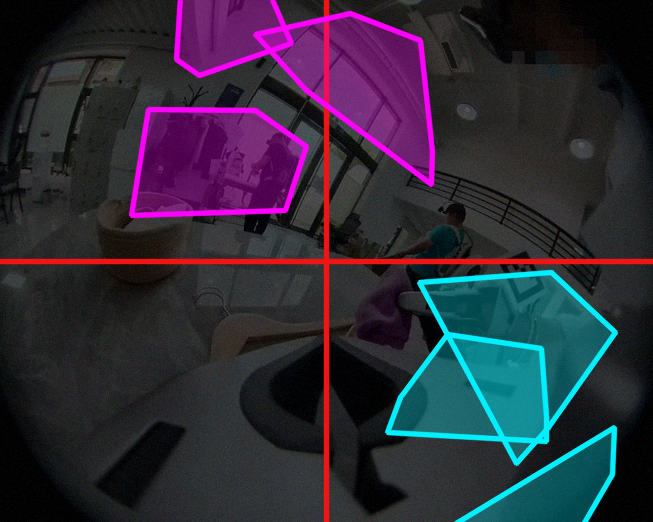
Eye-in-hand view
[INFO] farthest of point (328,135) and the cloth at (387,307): Point (328,135).
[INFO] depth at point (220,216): 7 ft.
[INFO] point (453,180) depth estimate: 11 ft.
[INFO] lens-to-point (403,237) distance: 19 ft.
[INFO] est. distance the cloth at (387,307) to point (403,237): 21 ft.
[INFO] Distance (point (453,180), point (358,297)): 17 ft.
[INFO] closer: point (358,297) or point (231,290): Point (231,290).
